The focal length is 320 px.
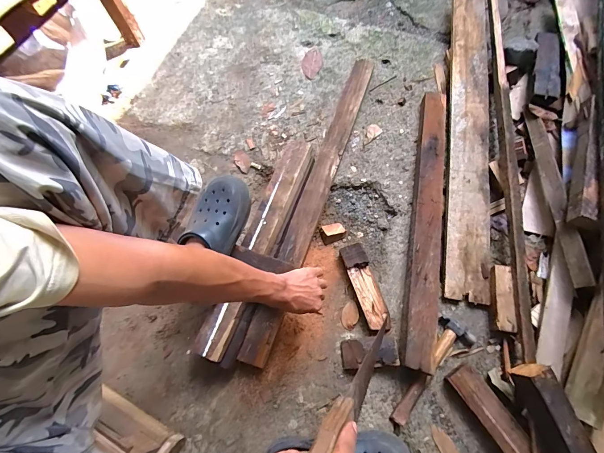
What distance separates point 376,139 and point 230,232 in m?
0.521

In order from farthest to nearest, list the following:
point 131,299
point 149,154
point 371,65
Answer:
point 371,65 → point 149,154 → point 131,299

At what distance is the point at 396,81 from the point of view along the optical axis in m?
0.997

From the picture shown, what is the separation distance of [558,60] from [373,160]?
60.1cm

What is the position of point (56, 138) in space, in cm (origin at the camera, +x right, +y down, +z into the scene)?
(-20.1, -7.2, 26.1)

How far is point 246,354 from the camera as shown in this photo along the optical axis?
0.690 meters

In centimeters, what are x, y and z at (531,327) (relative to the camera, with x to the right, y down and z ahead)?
(46.8, 20.6, 65.5)

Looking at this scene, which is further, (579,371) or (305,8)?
(305,8)

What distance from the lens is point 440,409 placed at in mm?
666

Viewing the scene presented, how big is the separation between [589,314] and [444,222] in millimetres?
325

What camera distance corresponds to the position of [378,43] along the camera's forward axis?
1.068m

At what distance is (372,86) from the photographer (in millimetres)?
995

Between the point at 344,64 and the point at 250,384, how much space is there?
38.03 inches

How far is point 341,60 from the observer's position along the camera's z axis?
1049 millimetres

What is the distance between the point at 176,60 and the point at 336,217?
0.772m

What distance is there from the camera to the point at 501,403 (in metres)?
0.636

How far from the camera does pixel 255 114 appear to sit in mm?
988

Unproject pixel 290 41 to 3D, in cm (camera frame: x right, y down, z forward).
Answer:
(-3.9, -63.3, 108.6)

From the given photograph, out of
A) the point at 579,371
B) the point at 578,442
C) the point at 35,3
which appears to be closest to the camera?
the point at 578,442

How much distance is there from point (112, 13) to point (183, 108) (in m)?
0.394

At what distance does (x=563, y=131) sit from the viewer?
0.843 m

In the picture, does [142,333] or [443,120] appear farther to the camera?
[443,120]

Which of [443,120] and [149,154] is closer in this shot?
[149,154]
